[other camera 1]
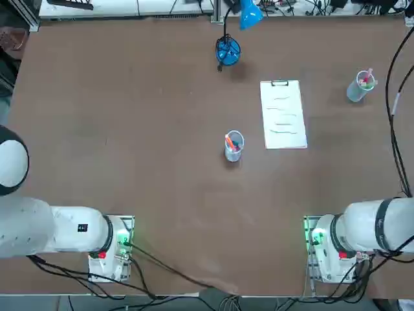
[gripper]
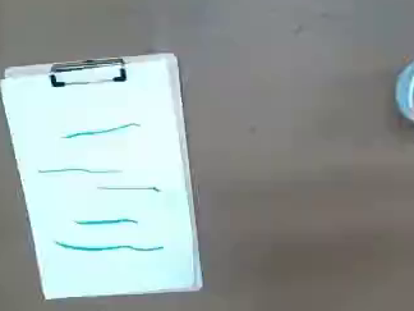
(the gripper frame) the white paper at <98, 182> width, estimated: 226 mm
